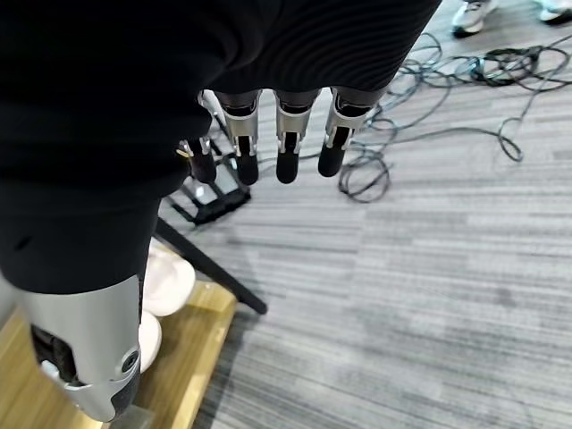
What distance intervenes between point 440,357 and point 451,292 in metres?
0.138

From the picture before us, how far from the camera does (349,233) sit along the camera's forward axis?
2.578ft

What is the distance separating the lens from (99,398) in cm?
6.9

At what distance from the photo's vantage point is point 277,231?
35.71 inches

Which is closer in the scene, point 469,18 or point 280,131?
point 280,131

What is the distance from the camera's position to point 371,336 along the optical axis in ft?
2.006

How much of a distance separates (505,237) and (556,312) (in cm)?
17.2

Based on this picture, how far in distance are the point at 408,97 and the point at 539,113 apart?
1.264 feet

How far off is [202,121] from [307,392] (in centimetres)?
66.1

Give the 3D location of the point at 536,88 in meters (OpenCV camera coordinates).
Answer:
(0.759, -0.399, 0.800)

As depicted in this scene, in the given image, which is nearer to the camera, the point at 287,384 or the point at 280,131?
the point at 280,131

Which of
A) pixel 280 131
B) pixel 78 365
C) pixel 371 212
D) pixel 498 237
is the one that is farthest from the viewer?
pixel 371 212

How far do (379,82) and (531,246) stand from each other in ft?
2.322

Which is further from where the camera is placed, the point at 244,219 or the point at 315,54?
the point at 244,219

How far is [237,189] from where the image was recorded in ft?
3.462

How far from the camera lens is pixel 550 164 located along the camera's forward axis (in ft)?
2.166

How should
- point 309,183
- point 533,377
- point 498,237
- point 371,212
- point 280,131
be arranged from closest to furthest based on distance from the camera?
point 280,131
point 533,377
point 498,237
point 371,212
point 309,183

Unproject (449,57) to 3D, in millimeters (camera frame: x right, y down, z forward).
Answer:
(656, -633, 1047)

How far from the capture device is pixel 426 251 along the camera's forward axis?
2.191 feet

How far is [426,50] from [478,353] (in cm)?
115.5

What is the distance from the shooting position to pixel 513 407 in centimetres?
46.1

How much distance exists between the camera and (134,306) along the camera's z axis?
0.223ft

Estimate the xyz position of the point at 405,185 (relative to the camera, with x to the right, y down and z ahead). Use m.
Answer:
(0.378, -0.121, 0.804)
